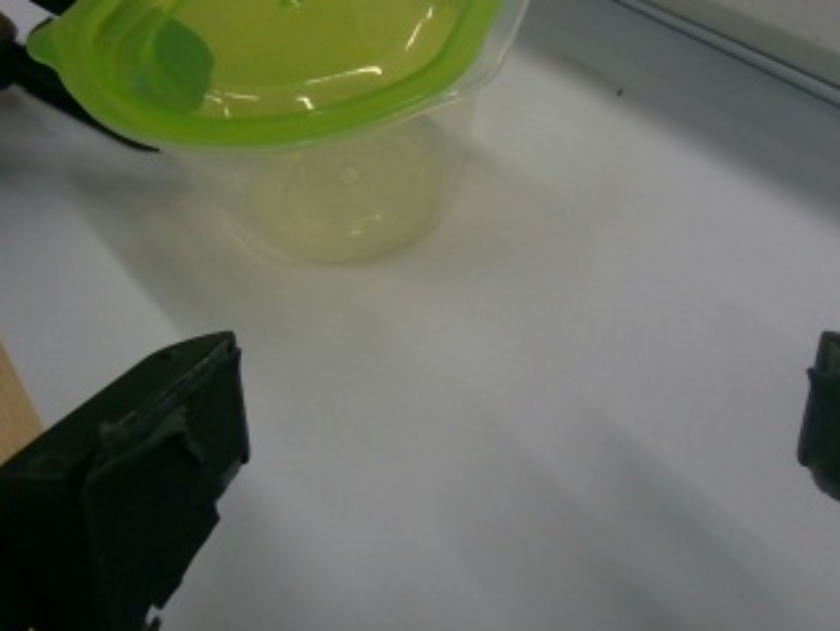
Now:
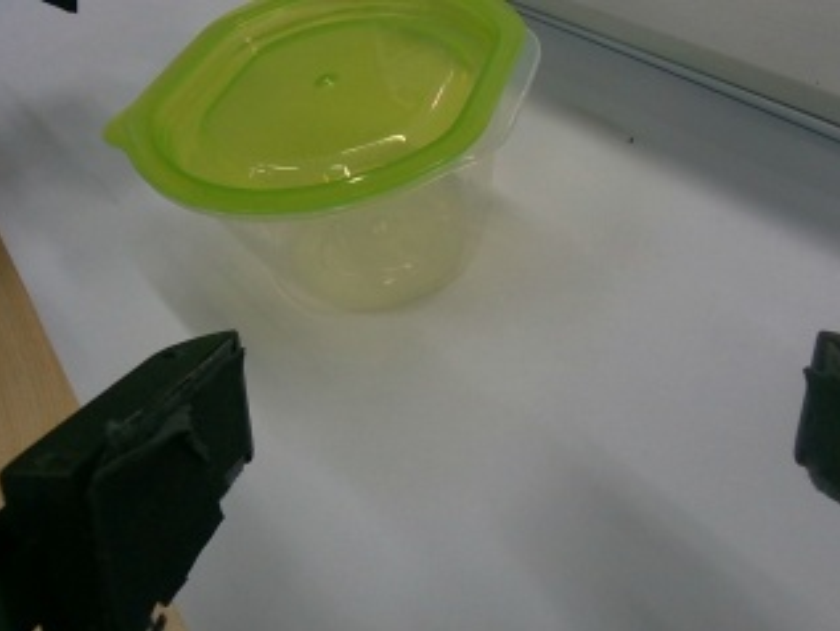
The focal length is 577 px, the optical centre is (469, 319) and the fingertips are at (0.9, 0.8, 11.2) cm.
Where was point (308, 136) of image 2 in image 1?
[269, 62]
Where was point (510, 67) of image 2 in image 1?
[497, 3]
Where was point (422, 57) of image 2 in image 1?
out of view
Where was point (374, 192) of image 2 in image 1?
[344, 127]
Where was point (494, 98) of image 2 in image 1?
[482, 32]
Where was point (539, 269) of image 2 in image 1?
[520, 226]
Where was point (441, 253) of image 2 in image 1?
[414, 204]
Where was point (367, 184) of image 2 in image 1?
[335, 117]
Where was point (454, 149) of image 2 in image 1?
[435, 84]
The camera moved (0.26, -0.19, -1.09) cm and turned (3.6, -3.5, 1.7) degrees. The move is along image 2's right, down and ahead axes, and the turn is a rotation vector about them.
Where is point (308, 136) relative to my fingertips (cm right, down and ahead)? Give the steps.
Match in image 1: (269, 62)
Lens distortion: small
With the camera's turn undone = (269, 62) rotated by (-3.6, 3.5, -1.7) degrees = (305, 114)
Disparity in y = 114 - 136 = -22 px
Pixels from centre = 114 - 319 = -205 px
Depth = (focal length * move down - pixels from centre * move ahead) / disparity = (577 * (-0.19) - (-205) * (-1.09)) / (-22) = (-109.63 - 223.45) / (-22) = -333.08 / (-22) = 15.1 cm
Right of the camera = (x - centre x) * depth / focal length = (308 - 469) * 15.1 / 577 = -4.2 cm
Down from the camera = (y - centre y) * depth / focal length = (136 - 319) * 15.1 / 577 = -4.8 cm
From the fingertips = (right, down, depth) - fingertips = (-4.2, -4.8, 15.1) - (0.9, 0.8, 11.2) = (-5.1, -5.6, 3.9) cm
Is that point where the fingertips would close? no
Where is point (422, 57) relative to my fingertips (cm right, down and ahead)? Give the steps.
Match in image 1: out of view, so can't triangulate
Depth by eye ≈ 16.8 cm
Right of the camera = (x - centre x) * depth / focal length = (422 - 469) * 16.8 / 577 = -1.4 cm
Down from the camera = (y - centre y) * depth / focal length = (57 - 319) * 16.8 / 577 = -7.6 cm
From the fingertips = (right, down, depth) - fingertips = (-1.4, -7.6, 16.8) - (0.9, 0.8, 11.2) = (-2.3, -8.4, 5.6) cm
Is that point where the fingertips would close? no
